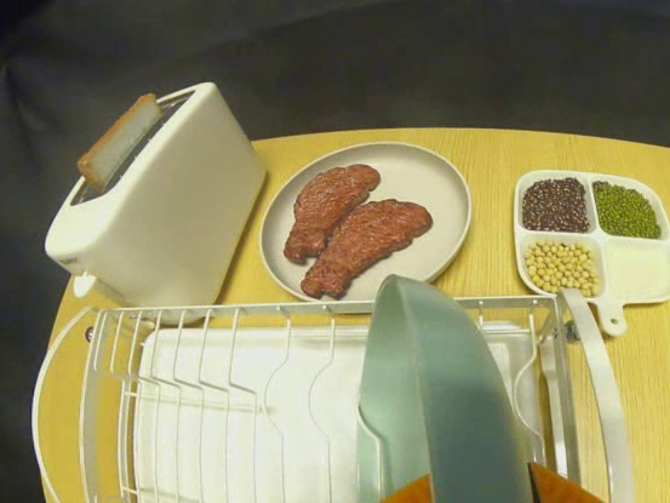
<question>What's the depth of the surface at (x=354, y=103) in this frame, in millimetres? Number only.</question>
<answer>540</answer>
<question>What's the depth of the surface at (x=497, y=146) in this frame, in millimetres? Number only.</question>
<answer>418</answer>
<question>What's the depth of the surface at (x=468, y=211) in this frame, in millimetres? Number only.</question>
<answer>328</answer>
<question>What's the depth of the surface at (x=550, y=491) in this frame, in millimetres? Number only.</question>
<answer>84</answer>
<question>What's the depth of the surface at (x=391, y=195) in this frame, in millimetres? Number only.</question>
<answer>395</answer>
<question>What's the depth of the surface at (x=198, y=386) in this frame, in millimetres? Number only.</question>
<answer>326</answer>
